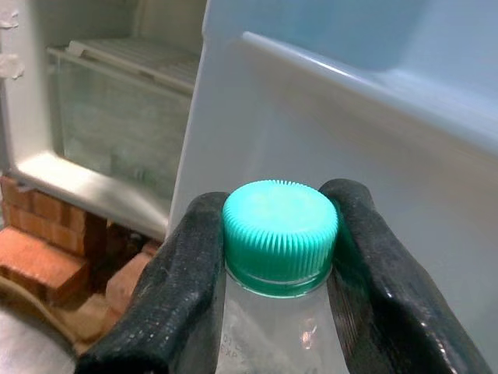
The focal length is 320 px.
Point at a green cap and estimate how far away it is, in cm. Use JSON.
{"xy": [281, 224], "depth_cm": 7.4}
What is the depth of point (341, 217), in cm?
7.7
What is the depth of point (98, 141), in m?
0.653
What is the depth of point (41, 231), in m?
0.710
